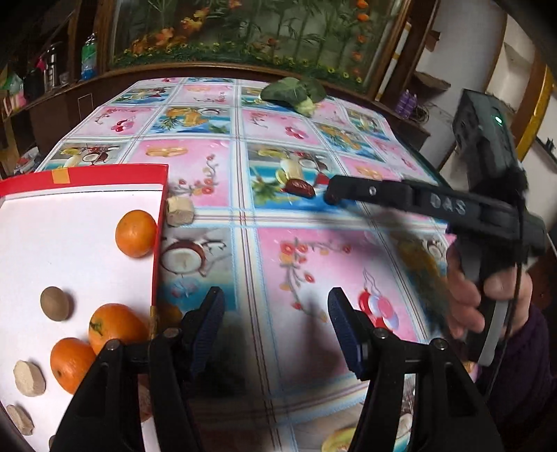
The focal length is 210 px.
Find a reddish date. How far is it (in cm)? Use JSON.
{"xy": [301, 189], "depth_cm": 21.3}
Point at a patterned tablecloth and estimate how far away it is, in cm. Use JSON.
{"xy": [296, 264], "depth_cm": 16.4}
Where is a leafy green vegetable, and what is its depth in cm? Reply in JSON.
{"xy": [293, 91], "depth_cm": 38.1}
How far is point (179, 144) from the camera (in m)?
0.23
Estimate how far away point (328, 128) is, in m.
0.39
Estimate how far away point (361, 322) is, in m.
0.08
